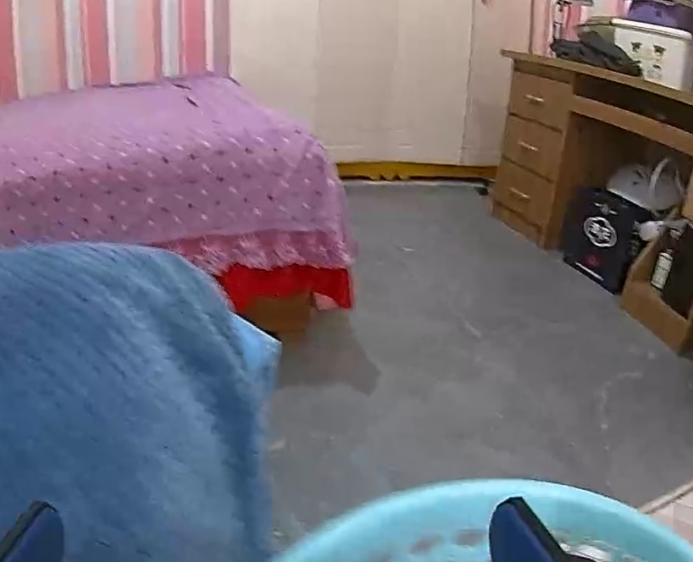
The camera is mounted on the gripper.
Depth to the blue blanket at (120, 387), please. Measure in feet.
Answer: 0.9
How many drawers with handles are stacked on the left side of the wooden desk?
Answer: Three drawers
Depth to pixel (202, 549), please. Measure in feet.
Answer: 0.7
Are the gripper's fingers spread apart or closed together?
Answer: The gripper is open, with its two fingers spread well apart.
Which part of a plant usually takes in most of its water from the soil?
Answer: The roots
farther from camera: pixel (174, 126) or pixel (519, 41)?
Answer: pixel (519, 41)
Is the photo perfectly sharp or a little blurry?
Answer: A little blurry
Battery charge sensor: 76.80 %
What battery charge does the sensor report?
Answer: The sensor reports a battery charge of 76.80 %.
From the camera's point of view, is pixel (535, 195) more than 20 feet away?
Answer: No
